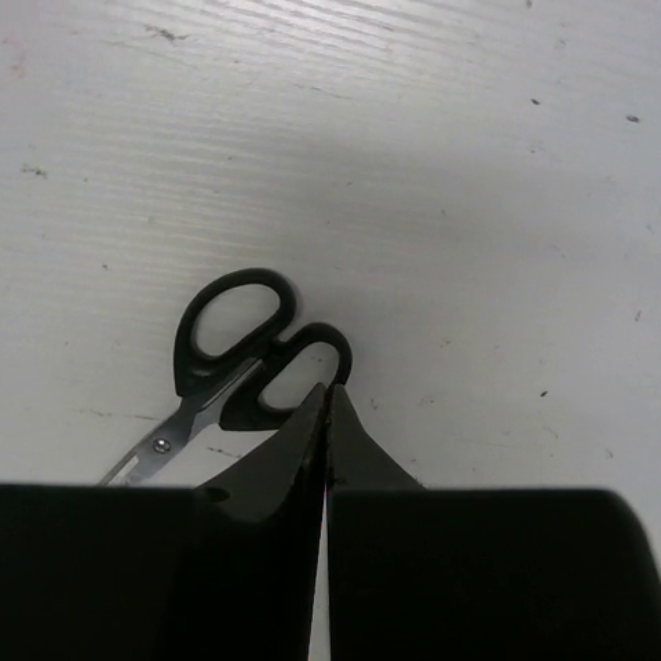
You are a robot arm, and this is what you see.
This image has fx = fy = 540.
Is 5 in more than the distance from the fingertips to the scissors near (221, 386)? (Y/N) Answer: Y
